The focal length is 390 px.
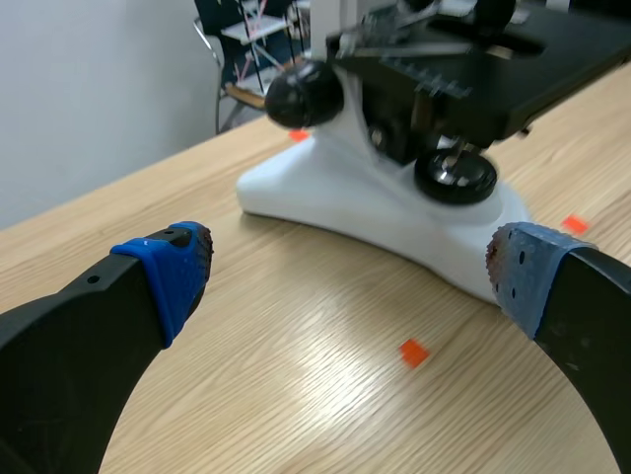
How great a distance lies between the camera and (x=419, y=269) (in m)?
0.35

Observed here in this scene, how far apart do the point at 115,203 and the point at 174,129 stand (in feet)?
3.32

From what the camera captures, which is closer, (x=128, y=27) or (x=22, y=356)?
(x=22, y=356)

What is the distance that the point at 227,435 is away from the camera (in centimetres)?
26.6

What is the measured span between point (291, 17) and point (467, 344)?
3.738ft

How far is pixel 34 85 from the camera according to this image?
98.1cm

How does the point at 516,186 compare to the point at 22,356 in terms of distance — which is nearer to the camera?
the point at 22,356

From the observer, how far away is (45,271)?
1.259 ft

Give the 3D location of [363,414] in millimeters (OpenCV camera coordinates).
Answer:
(31, 118, 268)

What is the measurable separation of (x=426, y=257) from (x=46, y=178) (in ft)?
3.74

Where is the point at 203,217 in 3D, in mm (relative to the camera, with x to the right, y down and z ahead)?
(-123, -28, 415)

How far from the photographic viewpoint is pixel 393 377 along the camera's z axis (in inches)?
11.16

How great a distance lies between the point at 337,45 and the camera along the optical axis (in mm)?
246

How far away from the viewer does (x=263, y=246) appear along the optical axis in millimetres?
380

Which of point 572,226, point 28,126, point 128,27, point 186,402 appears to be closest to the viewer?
point 186,402

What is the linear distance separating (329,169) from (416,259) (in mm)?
112

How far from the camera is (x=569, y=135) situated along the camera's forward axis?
462 mm

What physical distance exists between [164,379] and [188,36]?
127.9 centimetres

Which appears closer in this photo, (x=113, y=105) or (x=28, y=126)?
(x=28, y=126)

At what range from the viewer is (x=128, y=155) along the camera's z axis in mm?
1237

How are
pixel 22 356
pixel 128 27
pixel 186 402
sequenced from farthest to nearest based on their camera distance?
pixel 128 27, pixel 186 402, pixel 22 356

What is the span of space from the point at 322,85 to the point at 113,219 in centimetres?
27.8

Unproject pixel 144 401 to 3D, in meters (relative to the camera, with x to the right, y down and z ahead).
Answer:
(-0.130, 0.117, 0.286)
